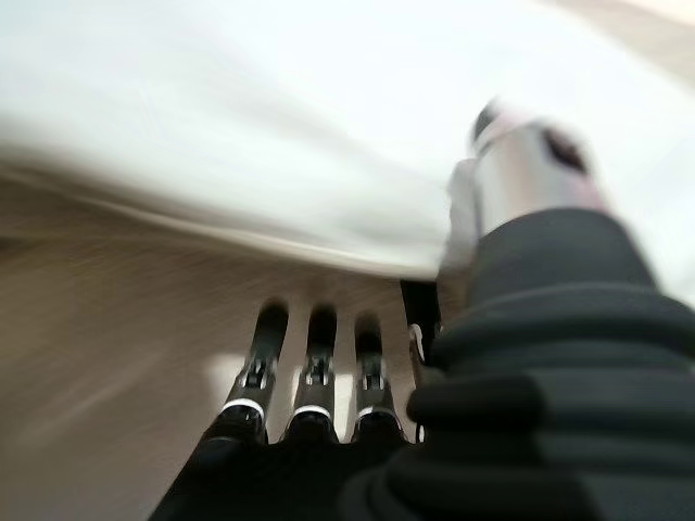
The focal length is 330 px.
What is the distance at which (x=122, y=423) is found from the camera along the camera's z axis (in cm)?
16.3

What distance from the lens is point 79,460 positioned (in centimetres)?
16.3

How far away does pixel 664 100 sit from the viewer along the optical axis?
0.174m

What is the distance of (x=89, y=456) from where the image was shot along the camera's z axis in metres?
0.163
